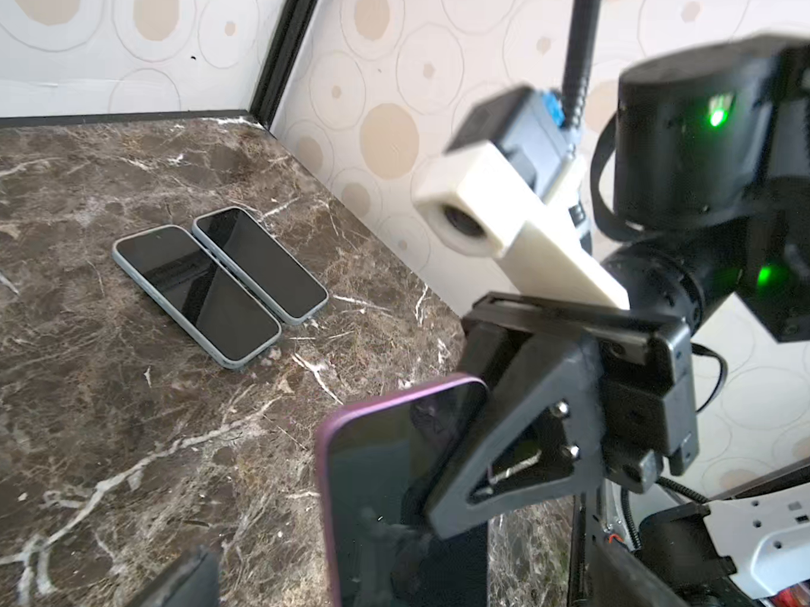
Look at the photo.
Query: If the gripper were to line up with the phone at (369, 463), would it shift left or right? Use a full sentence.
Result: Relative to my fingers, the phone at (369, 463) is on my left.
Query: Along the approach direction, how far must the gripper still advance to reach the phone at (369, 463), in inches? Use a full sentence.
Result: Looking down the gripper's axis, the fingertips are behind the phone at (369, 463) by 1.6 in.
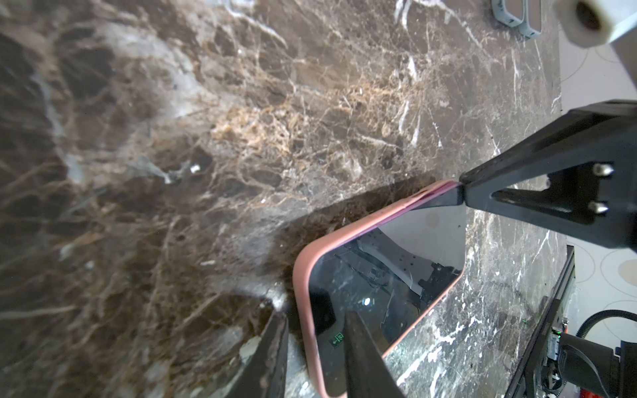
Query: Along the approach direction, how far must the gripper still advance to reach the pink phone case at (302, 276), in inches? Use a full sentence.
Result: Looking down the gripper's axis, the fingertips are behind the pink phone case at (302, 276) by 0.3 in.
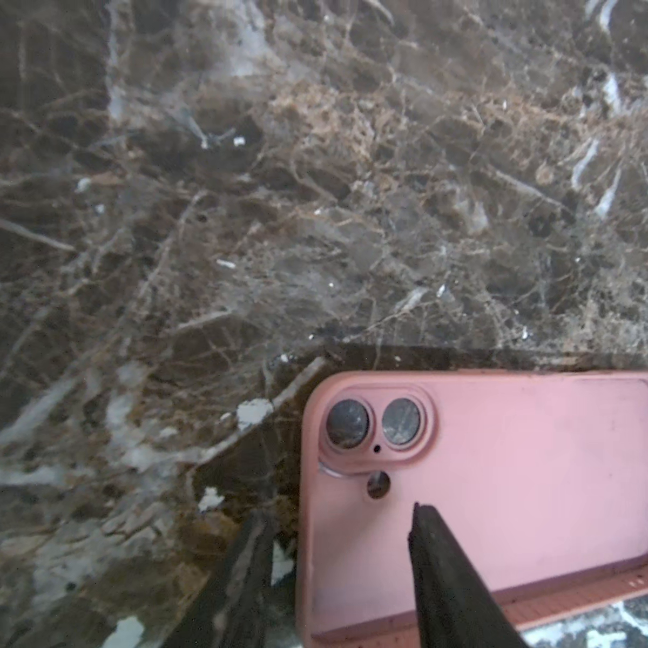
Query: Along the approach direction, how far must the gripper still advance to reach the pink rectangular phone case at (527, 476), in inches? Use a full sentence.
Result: Looking down the gripper's axis, the fingertips are behind the pink rectangular phone case by 1.1 in.
